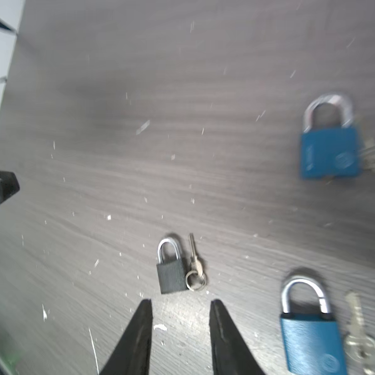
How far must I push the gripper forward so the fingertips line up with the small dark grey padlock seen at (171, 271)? 9.3 cm
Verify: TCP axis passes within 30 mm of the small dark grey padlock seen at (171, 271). no
